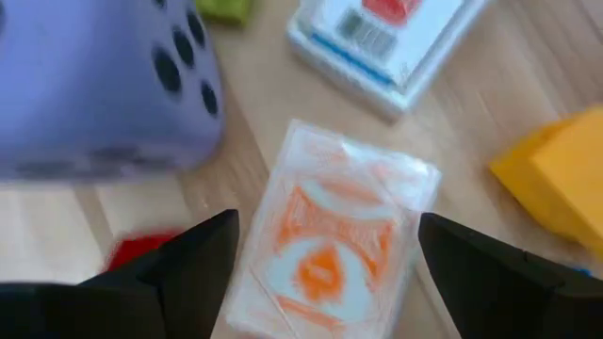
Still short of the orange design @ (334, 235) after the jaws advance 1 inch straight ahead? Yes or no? No.
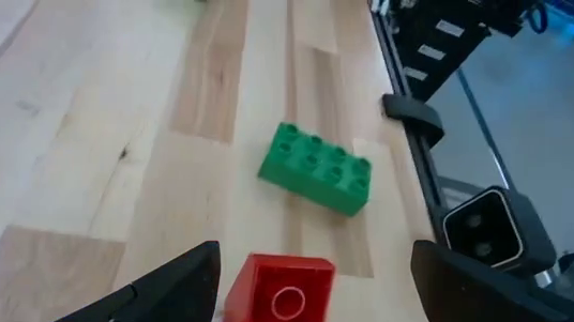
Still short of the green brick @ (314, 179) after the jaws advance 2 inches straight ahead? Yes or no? Yes.
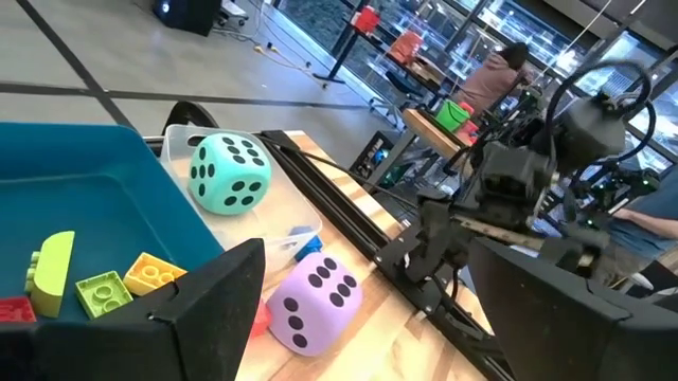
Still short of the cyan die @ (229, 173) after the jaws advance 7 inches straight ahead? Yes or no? Yes.
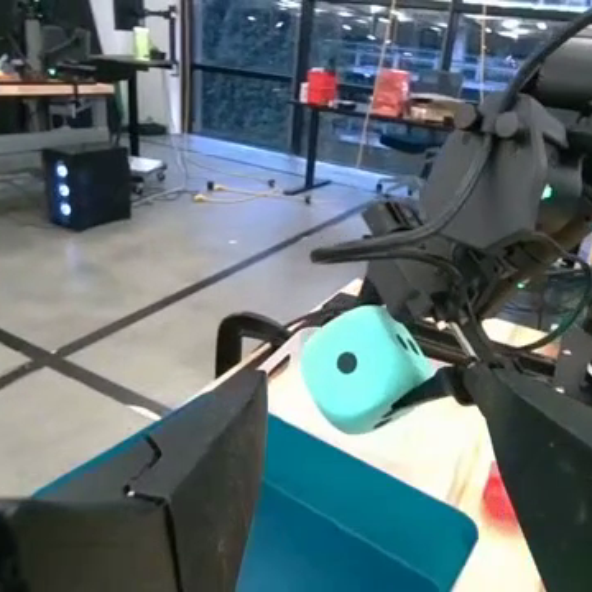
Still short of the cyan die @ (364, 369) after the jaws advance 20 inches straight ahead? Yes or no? No.
